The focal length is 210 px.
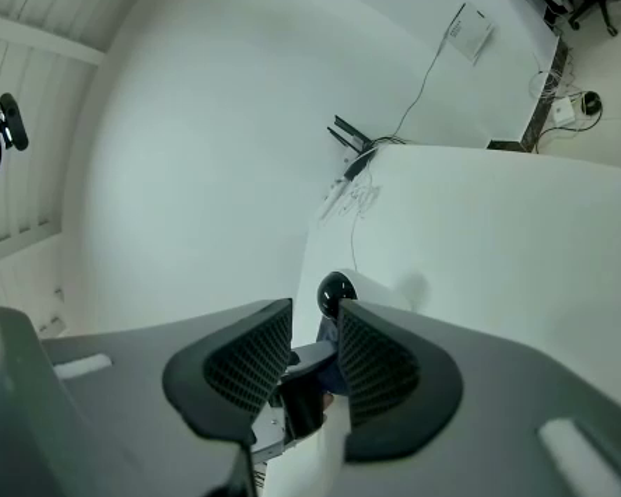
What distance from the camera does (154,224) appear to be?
128.6 centimetres

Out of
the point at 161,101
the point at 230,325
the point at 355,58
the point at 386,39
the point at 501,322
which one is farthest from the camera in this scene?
the point at 161,101

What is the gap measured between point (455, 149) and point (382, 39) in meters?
0.876

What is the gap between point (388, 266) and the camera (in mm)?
356

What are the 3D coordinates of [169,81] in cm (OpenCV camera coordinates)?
(-85.3, -91.7, 86.0)

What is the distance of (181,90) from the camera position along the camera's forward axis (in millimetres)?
887

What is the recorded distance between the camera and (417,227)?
0.327 m

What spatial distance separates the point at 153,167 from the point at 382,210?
4.558 feet

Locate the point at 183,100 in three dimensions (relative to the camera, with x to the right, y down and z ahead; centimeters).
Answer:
(-74.9, -80.5, 91.5)

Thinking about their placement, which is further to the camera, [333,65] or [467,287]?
[333,65]

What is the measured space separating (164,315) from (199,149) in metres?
1.462

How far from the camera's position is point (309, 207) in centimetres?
118.6

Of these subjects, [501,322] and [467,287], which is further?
[467,287]

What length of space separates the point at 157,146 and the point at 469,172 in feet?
4.959

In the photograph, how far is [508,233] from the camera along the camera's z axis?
16.7 cm

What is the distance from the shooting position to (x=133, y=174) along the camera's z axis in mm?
1130

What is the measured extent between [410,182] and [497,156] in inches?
8.39

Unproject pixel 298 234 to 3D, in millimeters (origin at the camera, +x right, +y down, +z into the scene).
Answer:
(-71, -82, 1263)

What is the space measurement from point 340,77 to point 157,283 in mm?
1918

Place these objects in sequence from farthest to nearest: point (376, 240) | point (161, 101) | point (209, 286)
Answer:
point (209, 286) > point (161, 101) > point (376, 240)

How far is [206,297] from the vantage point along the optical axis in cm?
153.0

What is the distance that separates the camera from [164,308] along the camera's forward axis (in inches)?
64.41

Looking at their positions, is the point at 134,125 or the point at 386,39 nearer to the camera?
the point at 386,39
